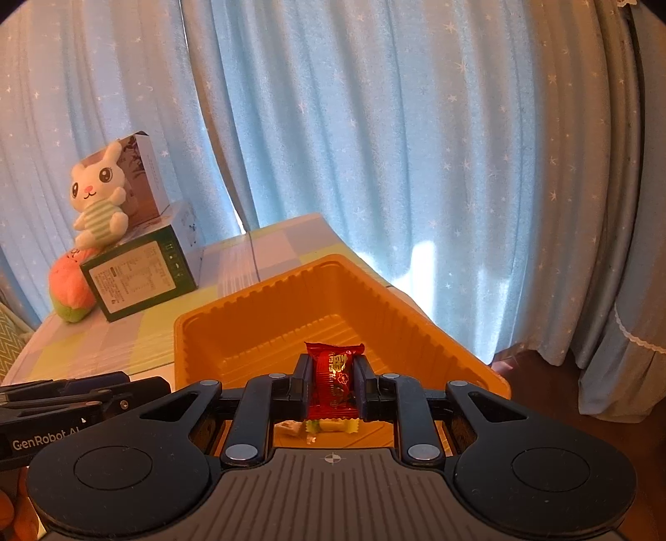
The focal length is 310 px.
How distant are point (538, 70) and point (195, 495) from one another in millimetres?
972

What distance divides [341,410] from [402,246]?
745 millimetres

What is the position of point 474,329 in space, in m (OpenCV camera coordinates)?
(0.469, 0.136, 0.944)

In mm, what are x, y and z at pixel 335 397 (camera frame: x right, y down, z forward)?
(2, 48, 131)

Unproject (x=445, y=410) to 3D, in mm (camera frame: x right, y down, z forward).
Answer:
(35, 37, 85)

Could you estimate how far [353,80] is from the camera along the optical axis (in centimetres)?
60.2

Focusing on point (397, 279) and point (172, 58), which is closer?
point (172, 58)

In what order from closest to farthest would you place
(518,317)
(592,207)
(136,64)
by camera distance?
1. (136,64)
2. (592,207)
3. (518,317)

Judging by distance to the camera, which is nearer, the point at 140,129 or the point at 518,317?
the point at 140,129

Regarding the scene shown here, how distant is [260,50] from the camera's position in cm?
57.5

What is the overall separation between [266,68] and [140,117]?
0.36 meters

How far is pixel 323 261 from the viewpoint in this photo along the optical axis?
0.37 meters

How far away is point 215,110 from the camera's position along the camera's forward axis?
58.9 centimetres

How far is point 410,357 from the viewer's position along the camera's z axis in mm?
257

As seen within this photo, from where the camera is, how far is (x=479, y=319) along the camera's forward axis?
92.8cm

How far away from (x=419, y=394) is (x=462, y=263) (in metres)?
0.84

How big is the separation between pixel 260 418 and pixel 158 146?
0.80 metres

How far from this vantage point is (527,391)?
976mm

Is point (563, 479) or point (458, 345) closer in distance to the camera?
point (563, 479)

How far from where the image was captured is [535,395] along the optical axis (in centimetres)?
95.4

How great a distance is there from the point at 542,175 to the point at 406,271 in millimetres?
513

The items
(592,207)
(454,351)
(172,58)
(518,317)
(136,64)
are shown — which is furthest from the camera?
(518,317)

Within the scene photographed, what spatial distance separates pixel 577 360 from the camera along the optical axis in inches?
37.13
